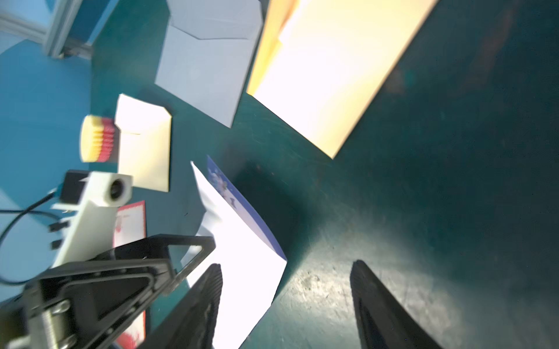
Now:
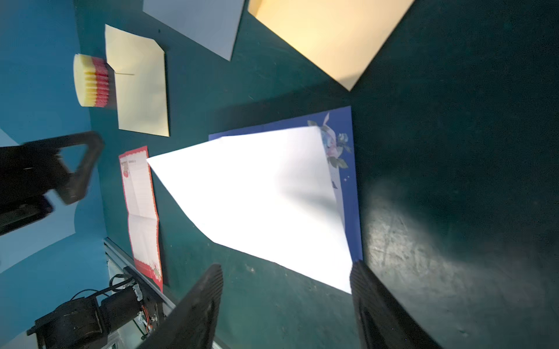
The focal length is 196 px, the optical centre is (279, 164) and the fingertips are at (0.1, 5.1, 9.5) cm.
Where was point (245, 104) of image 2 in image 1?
[242, 165]
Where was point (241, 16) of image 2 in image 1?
[241, 94]
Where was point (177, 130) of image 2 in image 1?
[176, 186]
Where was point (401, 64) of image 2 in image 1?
[372, 138]
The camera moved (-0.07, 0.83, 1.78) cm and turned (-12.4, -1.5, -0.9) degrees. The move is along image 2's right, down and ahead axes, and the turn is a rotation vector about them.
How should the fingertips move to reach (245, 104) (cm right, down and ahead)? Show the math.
Same point in image 1: (242, 165)
Lens distortion: small, but non-square pixels can throw off triangulation
Depth by eye ≈ 18.8 cm
Right of the camera ≈ -3.3 cm
Down from the camera ≈ -5.3 cm
From the fingertips = (right, down, depth) - fingertips = (-3.3, -5.3, 18.8) - (0.1, 5.1, 9.5) = (-3.4, -10.4, 9.3) cm
Between the fingers? no
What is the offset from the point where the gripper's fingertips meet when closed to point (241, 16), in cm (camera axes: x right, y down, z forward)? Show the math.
Same point in image 1: (241, 94)
Lens distortion: small, but non-square pixels can throw off triangulation
Depth by eye ≈ 17.7 cm
Right of the camera ≈ -3.4 cm
Down from the camera ≈ -12.5 cm
From the fingertips = (right, down, depth) - fingertips = (-3.4, -12.5, 17.7) - (0.1, 5.1, 9.5) = (-3.5, -17.6, 8.2) cm
Between the fingers? no
